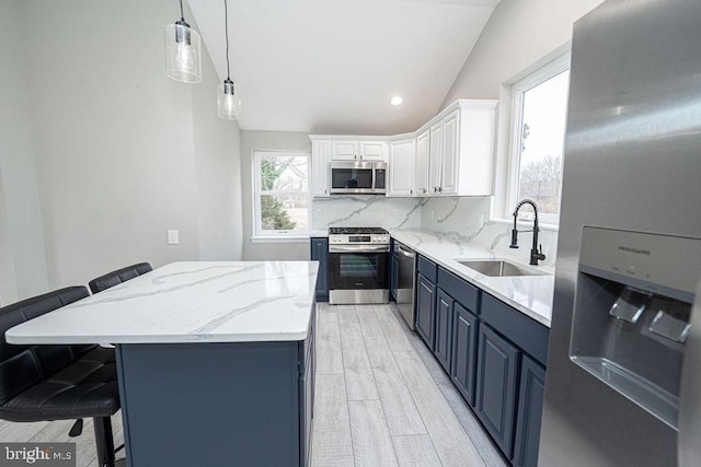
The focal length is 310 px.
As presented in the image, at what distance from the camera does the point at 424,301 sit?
2.65 metres

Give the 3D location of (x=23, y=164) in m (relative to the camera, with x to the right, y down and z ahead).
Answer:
(-2.56, -0.54, 2.40)

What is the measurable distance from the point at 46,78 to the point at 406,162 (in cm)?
345

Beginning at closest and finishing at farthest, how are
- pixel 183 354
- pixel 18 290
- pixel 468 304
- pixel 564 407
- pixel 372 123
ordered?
pixel 564 407
pixel 183 354
pixel 468 304
pixel 18 290
pixel 372 123

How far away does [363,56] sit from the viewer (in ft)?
10.9

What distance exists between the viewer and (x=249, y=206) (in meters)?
4.49

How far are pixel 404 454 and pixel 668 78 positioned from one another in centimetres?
183

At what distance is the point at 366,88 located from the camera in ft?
12.1

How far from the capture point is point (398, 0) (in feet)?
9.09

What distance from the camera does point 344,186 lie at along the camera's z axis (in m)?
3.96

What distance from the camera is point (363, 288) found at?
3795 millimetres

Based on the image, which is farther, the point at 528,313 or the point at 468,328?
the point at 468,328

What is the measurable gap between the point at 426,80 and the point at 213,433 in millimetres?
3802

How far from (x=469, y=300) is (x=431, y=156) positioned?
1875mm

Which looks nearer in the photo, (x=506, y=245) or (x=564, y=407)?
(x=564, y=407)

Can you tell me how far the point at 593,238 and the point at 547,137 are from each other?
182 cm

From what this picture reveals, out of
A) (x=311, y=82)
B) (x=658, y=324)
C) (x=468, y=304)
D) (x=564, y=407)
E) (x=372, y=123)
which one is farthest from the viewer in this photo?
(x=372, y=123)

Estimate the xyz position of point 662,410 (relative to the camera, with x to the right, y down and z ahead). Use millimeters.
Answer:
(663, 378, 652)

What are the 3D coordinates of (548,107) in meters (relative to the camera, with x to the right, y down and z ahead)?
(1.43, -0.91, 2.22)

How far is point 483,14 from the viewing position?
9.34 feet

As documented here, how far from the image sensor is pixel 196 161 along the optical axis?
2.68m

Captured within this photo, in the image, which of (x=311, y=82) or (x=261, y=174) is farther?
(x=261, y=174)

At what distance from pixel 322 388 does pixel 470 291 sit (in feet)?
4.06
